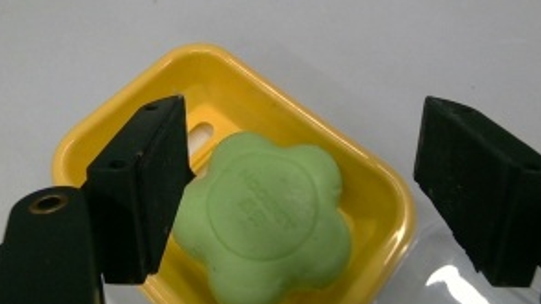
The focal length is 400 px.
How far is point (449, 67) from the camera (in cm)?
22.4
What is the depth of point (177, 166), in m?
0.094
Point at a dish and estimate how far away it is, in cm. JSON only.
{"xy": [367, 194], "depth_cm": 16.0}
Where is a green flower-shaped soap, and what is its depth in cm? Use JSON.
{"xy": [271, 216], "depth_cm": 13.5}
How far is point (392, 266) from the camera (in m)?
0.139
